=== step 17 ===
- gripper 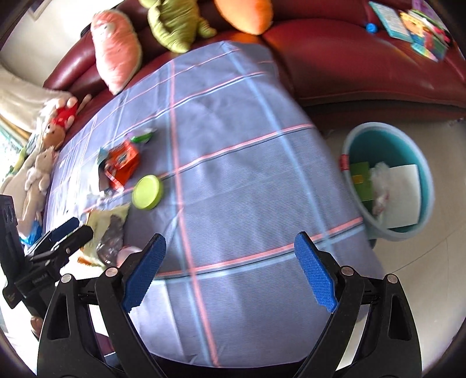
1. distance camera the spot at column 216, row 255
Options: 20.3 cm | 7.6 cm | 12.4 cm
20.3 cm
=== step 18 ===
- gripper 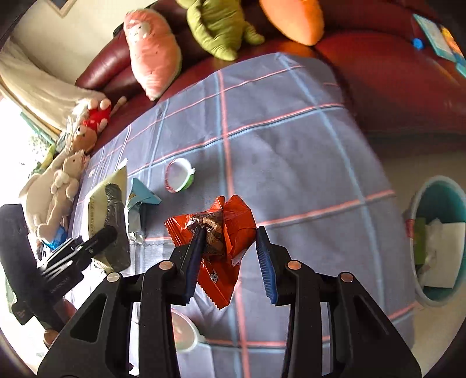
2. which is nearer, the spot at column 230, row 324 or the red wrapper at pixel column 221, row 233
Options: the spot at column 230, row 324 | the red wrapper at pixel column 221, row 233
the red wrapper at pixel column 221, row 233
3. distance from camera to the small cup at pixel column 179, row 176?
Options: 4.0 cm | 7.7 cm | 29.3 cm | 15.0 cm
29.3 cm
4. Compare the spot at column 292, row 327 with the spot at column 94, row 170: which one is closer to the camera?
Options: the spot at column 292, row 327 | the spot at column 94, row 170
the spot at column 292, row 327
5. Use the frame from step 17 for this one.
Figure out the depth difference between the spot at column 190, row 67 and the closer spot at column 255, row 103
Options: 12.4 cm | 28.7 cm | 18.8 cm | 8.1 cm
12.4 cm
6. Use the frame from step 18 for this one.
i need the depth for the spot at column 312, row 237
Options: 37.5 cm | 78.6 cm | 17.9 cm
17.9 cm
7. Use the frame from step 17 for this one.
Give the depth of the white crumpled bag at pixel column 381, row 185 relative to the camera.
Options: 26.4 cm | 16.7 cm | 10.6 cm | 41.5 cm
26.4 cm
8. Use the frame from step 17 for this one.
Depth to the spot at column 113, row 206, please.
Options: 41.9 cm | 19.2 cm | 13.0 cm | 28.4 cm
28.4 cm
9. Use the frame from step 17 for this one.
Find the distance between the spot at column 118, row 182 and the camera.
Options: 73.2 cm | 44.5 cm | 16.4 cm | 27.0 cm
27.0 cm
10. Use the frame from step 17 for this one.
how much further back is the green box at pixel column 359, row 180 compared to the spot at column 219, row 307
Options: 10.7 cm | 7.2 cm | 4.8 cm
10.7 cm
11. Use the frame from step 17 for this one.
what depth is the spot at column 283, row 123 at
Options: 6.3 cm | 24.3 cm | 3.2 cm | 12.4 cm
24.3 cm
